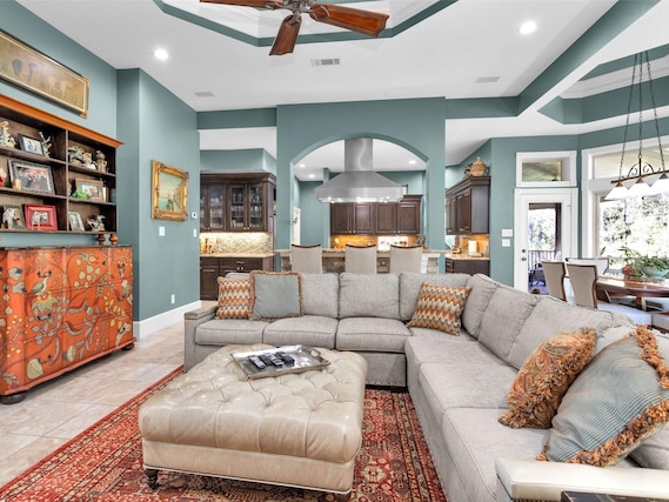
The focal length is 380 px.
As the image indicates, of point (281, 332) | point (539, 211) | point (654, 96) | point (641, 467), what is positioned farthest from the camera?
point (539, 211)

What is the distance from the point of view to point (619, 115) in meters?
5.57

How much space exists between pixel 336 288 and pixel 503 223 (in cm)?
452

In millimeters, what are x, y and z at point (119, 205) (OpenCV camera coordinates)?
(-2534, -540, 4311)

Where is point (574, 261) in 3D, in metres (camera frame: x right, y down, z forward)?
(3.31, 0.15, 5.35)

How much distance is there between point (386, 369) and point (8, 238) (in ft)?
10.4

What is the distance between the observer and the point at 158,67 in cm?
430

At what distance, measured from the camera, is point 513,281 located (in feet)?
22.5

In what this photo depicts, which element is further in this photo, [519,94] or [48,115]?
[519,94]

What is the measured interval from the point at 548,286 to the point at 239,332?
11.9ft

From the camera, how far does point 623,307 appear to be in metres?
4.09

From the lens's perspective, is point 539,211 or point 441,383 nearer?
point 441,383

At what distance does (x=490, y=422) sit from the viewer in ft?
4.98

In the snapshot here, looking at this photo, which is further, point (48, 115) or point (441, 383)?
point (48, 115)

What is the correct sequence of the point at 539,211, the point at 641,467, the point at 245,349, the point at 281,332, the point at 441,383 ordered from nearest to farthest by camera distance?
1. the point at 641,467
2. the point at 441,383
3. the point at 245,349
4. the point at 281,332
5. the point at 539,211

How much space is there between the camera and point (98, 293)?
336 cm

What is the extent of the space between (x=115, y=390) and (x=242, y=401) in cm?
181

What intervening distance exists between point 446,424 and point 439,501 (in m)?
0.41

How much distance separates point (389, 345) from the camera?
2.89 metres

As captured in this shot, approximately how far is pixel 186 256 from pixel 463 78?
4.48 metres

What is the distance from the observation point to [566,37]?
3858mm

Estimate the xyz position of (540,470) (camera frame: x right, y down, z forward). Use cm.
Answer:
(54, 58, 102)

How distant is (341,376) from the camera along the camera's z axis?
2027mm
